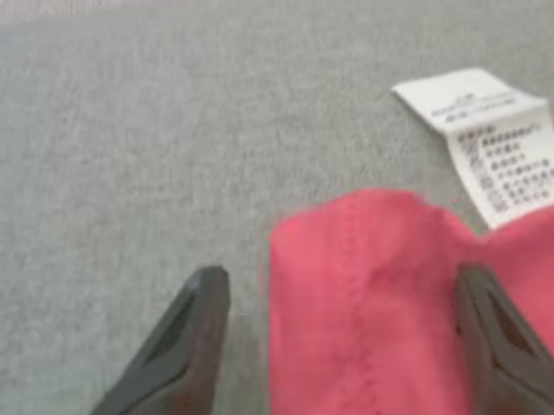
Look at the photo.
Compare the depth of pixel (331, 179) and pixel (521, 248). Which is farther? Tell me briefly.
Pixel (331, 179) is the farther one.
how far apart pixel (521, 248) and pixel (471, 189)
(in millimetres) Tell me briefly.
20 millimeters or so.
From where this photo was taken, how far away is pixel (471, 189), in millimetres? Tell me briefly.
Approximately 128 millimeters.
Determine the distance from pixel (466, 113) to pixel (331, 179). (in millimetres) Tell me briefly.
My estimate is 37 millimeters.
